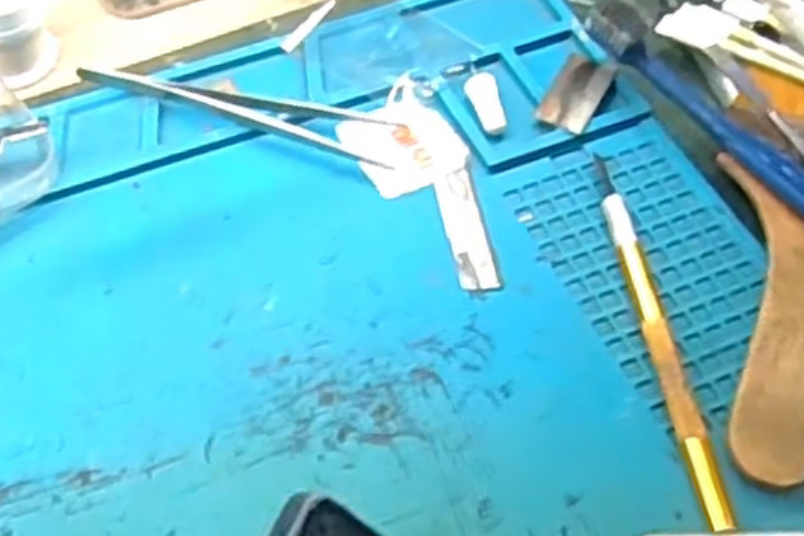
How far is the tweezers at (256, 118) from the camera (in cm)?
38.0
